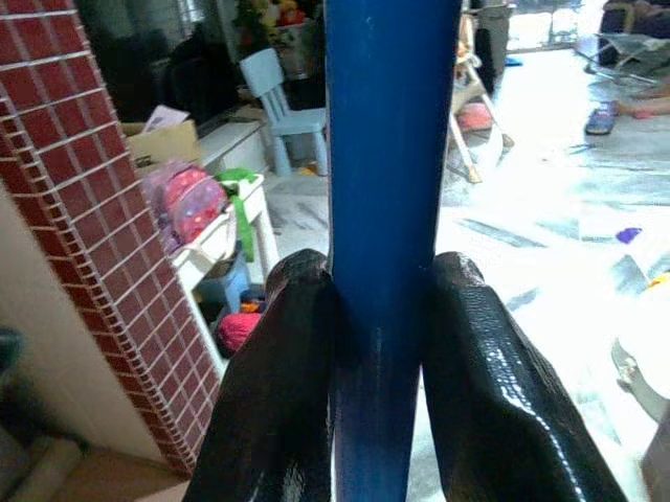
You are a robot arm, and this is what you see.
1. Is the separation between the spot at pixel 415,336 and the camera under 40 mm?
No.
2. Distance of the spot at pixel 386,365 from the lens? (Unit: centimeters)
About 8.7 cm from the camera.
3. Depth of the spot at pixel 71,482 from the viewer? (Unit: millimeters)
Close to 963 mm.
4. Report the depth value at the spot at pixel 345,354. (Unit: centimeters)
Its depth is about 8.7 cm.
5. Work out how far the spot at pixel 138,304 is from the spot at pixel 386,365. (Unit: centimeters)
approx 75.3 cm
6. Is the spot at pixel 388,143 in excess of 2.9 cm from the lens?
Yes.
